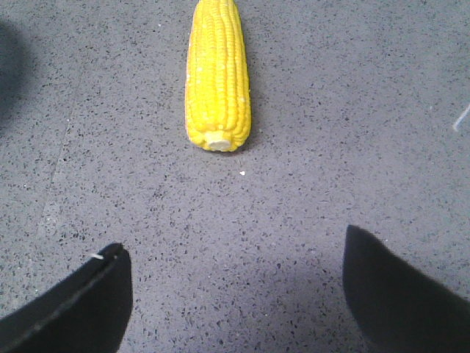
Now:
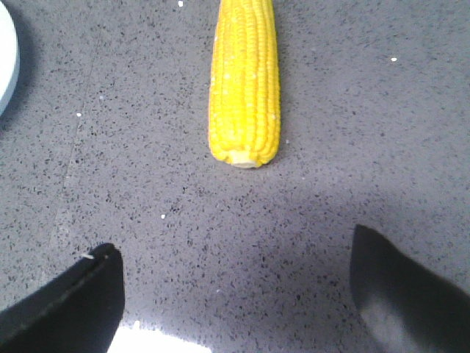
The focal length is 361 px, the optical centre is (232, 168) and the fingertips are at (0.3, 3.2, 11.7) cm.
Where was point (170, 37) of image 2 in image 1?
[150, 52]
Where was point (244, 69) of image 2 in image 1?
[214, 62]
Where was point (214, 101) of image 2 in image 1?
[188, 92]
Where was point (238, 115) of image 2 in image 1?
[210, 98]
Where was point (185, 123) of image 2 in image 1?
[166, 120]
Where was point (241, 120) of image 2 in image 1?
[213, 103]
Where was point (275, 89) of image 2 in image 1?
[244, 79]
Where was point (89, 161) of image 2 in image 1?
[76, 158]
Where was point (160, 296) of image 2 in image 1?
[144, 274]
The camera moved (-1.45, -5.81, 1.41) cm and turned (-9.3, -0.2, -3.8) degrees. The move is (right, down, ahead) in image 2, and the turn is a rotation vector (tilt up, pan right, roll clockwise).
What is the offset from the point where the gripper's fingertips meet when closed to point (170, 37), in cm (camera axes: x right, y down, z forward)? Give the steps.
In image 1: (150, 52)
Lens distortion: small
With the camera's turn undone = (150, 52) rotated by (9.3, 0.2, 3.8) degrees = (156, -22)
Parallax in y = -22 − 37 = -59 px
Pixels from centre = -22 − 168 = -190 px
Depth = (focal length × move down − pixels from centre × move ahead) ÷ parallax = (361 × (-5.81) − (-190) × 1.41) ÷ (-59) = (-2097.41 − (-267.9)) ÷ (-59) = -1829.51 ÷ (-59) = 31.0 cm
Right of the camera ≈ -5.4 cm
Down from the camera ≈ -11.1 cm
From the fingertips = (right, down, depth) − fingertips = (-5.4, -11.1, 31.0) − (0.3, 3.2, 11.7) = (-5.7, -14.3, 19.3) cm
If I closed now, would that point be between the fingertips? no
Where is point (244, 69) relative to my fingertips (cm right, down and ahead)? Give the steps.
In image 1: (214, 62)
Lens distortion: small
With the camera's turn undone = (214, 62) rotated by (9.3, 0.2, 3.8) degrees = (224, -6)
Parallax in y = -6 − 69 = -75 px
Pixels from centre = -6 − 168 = -174 px
Depth = (focal length × move down − pixels from centre × move ahead) ÷ parallax = (361 × (-5.81) − (-174) × 1.41) ÷ (-75) = (-2097.41 − (-245.34)) ÷ (-75) = -1852.07 ÷ (-75) = 24.7 cm
Right of the camera = (x − centre x) × depth ÷ focal length = (244 − 232) × 24.7 ÷ 361 = 0.8 cm
Down from the camera = (y − centre y) × depth ÷ focal length = (69 − 168) × 24.7 ÷ 361 = -6.8 cm
From the fingertips = (right, down, depth) − fingertips = (0.8, -6.8, 24.7) − (0.3, 3.2, 11.7) = (0.5, -10.0, 13.0) cm
If I closed now, would that point be between the fingertips? no
